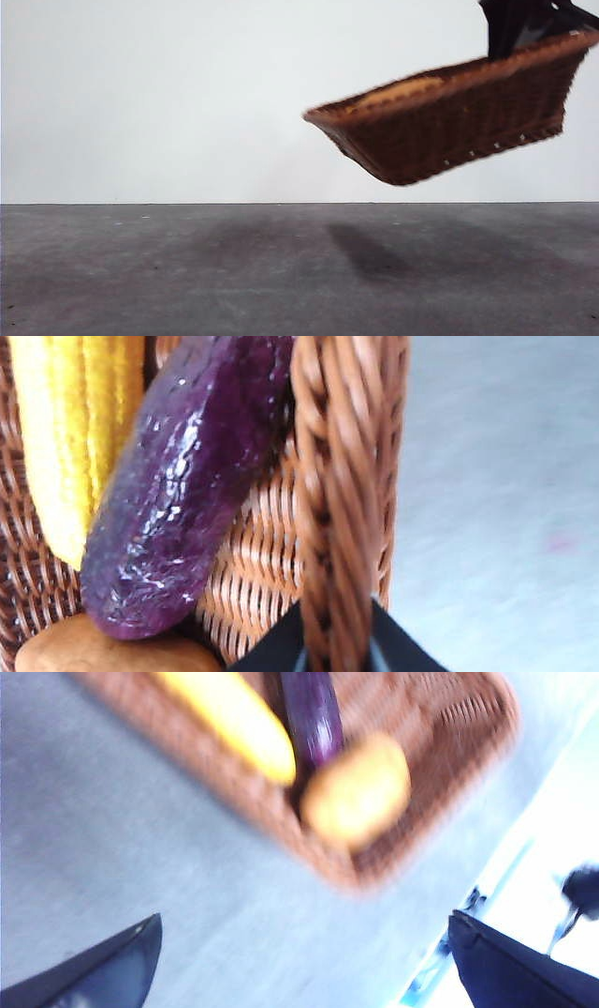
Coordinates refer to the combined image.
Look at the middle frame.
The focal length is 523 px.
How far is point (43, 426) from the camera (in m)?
0.19
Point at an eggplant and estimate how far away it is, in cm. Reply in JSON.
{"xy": [188, 459], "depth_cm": 15.4}
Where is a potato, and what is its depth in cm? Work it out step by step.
Location: (105, 668)
Edge pixels: (17, 665), (211, 653)
Span in the image = sqrt((211 - 17)**2 + (665 - 653)**2) = 194 px
Real span ~ 8.1 cm
Depth = focal length * real span / span in the image = 523 * 8.1 / 194 = 21.8 cm
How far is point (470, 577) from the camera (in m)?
0.29
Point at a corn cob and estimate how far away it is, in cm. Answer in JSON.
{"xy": [72, 379], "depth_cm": 18.8}
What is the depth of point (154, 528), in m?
0.16
